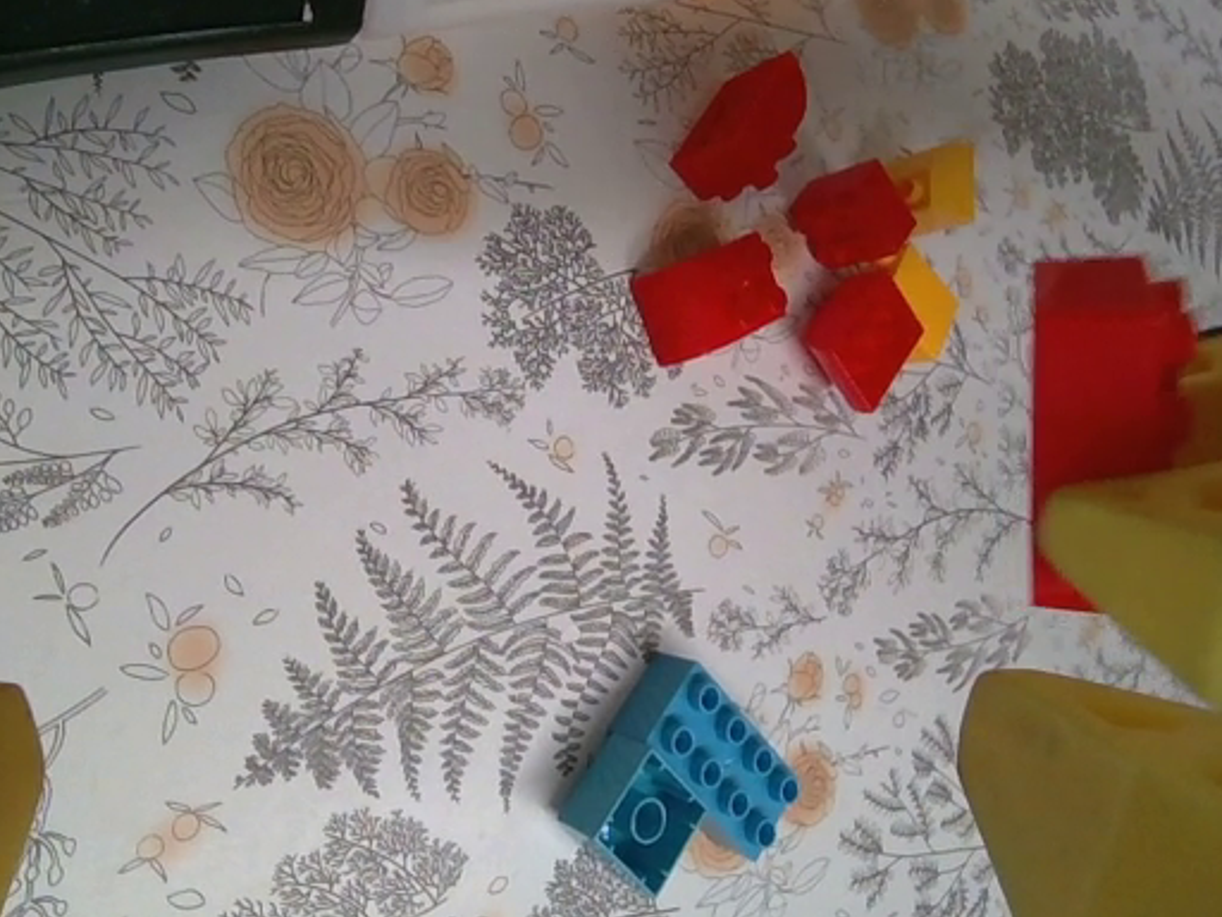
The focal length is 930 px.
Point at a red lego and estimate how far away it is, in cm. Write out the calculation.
Position in the image: (736, 149)
Opposite edges: (703, 196), (798, 61)
Size in pixels = √((798 - 703)² + (196 - 61)²) = 165 px
Real size ≈ 5.6 cm
Distance = focal length · real size / size in pixels = 930 · 5.6 / 165 = 31.6 cm
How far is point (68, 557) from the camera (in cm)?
22.2
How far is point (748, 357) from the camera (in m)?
0.342
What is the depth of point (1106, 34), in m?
0.501
